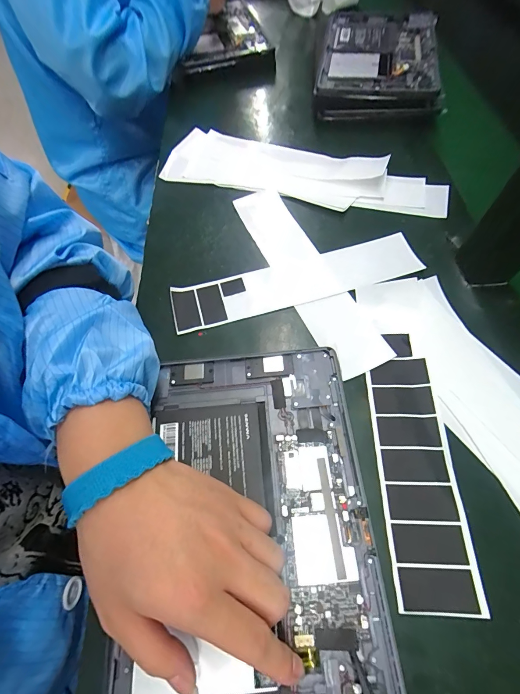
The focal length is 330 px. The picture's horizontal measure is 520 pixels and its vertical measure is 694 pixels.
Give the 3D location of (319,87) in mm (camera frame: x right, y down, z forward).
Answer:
(88, -382, 488)

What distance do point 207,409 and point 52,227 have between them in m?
0.193

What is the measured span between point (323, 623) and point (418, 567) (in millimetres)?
80

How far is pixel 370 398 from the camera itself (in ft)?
0.966

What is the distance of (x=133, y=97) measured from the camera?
0.532m

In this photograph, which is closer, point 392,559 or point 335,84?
point 392,559

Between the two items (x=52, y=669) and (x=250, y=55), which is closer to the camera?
(x=52, y=669)

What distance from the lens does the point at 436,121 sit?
486mm

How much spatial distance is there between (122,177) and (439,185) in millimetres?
630

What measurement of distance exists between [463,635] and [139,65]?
767 millimetres

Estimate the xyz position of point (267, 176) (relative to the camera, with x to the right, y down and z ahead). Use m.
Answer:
(0.010, -0.229, 0.446)

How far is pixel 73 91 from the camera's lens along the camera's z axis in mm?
602

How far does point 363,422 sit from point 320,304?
12.5 cm

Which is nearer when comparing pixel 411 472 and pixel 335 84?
pixel 411 472

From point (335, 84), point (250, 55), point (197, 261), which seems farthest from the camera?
point (250, 55)

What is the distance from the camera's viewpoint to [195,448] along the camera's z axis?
25.3 cm

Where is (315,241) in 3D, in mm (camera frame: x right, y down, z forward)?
(64, -122, 382)

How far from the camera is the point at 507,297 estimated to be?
348 millimetres

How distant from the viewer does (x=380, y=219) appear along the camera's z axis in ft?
1.304

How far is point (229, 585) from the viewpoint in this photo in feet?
0.556

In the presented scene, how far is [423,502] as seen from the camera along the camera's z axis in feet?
0.824

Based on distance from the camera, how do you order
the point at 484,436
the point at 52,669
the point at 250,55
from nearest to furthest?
the point at 52,669 → the point at 484,436 → the point at 250,55

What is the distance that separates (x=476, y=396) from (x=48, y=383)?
0.326m
